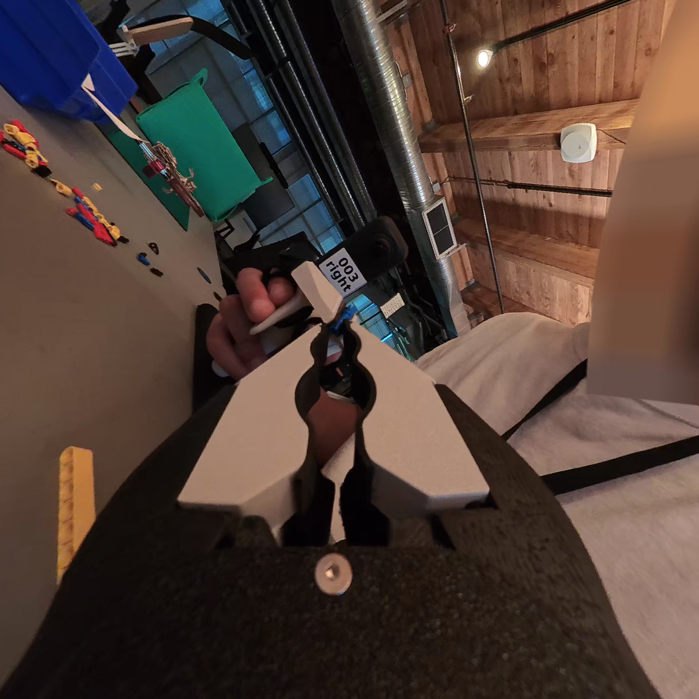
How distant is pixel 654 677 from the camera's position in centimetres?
16.2

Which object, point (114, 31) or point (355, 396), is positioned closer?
point (355, 396)

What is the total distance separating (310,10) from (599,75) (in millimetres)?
3689

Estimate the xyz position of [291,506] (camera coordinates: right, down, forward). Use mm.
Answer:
(-13, 35, 70)

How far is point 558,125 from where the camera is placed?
2508 mm

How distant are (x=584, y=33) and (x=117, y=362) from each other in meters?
3.482

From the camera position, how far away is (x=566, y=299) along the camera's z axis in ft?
12.315

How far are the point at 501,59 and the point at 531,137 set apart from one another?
0.866 m

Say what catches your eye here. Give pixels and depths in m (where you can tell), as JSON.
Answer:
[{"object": "blue bin", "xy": [41, 38], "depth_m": 0.294}, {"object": "small blue pin", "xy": [344, 316]}, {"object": "yellow beam", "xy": [75, 503], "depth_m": 0.117}, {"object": "grey table", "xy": [65, 344], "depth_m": 0.170}]

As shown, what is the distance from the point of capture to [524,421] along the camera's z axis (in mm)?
286

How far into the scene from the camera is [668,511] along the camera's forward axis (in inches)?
8.10

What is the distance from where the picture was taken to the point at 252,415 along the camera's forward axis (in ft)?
0.272

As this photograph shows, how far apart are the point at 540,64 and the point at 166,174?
320.8cm

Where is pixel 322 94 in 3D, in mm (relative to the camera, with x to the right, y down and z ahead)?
(-429, -3751, 4730)

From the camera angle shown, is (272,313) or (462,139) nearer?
(272,313)

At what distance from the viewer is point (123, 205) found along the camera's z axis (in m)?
0.406

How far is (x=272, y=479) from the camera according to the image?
6.7cm
